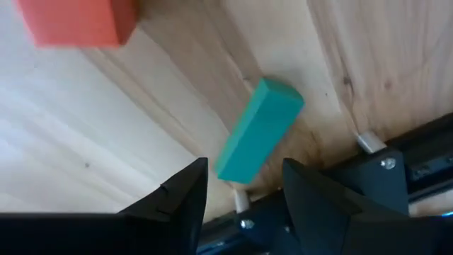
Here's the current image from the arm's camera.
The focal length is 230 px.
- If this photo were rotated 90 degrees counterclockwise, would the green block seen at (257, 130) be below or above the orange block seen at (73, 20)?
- Above.
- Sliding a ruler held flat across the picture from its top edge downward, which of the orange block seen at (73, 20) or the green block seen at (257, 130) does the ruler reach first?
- The orange block.
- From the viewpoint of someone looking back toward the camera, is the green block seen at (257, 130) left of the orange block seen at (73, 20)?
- Yes.
